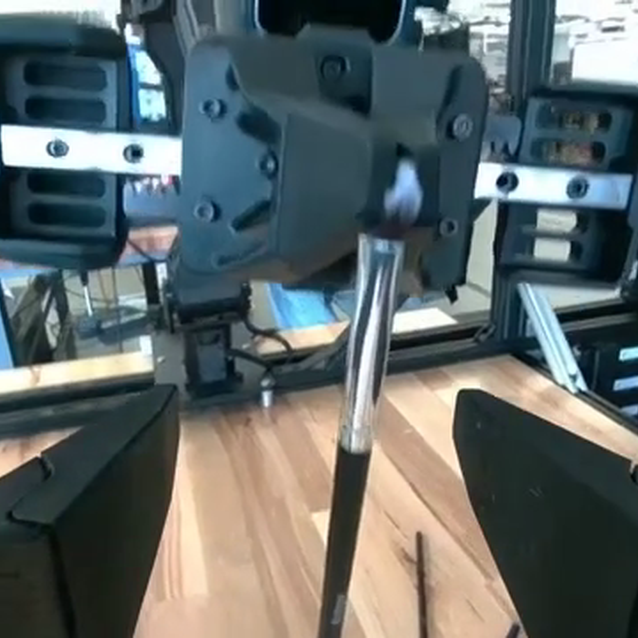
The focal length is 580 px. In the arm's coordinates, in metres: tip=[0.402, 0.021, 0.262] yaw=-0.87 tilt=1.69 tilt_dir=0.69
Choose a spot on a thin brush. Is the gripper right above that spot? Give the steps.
Thin brush: at (360, 383)
Where the gripper would land: (324, 423)
Error right in the picture: about 0.006 m
Error up in the picture: about -0.013 m (measured in the arm's xy plane; from this camera angle, the point appears above the landing spot)
Picture right, in the arm's axes = (cos(yaw), sin(yaw)) = (cos(-0.87), sin(-0.87)) = (0.645, -0.764)
Picture up, in the arm's axes = (-sin(yaw), cos(yaw)) = (0.764, 0.645)
Move = error right * picture right + error up * picture up = 0.006 * (0.645, -0.764) + (-0.013) * (0.764, 0.645) = (-0.006, -0.013) m
Target = tip + move = (0.402, 0.021) + (-0.006, -0.013) = (0.396, 0.008) m
Length of the move = sqrt((-0.006)^2 + (-0.013)^2) = 0.014 m
Lined up (within 0.02 m)? 0.014 < 0.02, so yes
